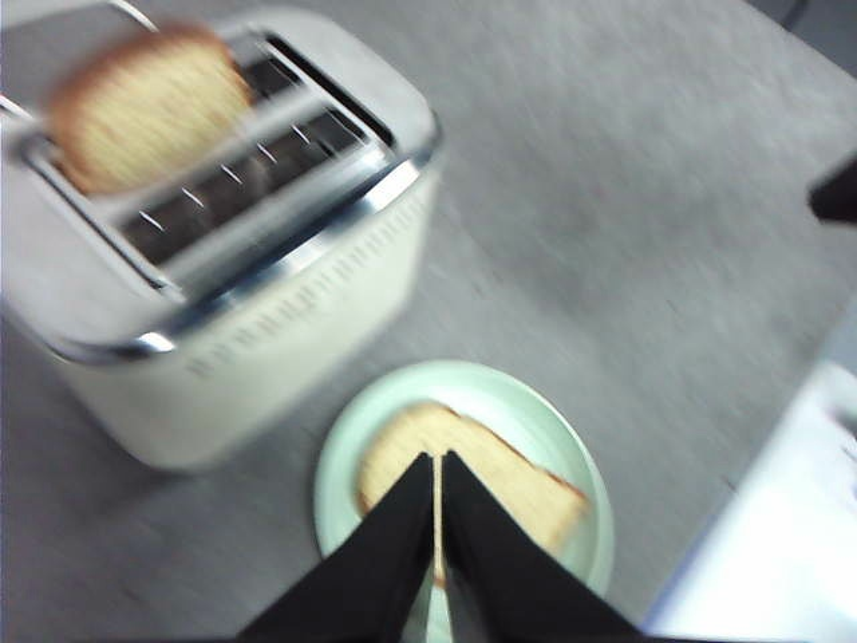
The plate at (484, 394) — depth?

Approximately 48.7 cm

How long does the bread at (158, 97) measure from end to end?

Approximately 9.8 cm

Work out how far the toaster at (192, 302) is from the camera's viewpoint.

Approximately 28.3 cm

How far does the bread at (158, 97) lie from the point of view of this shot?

Approximately 30.9 cm

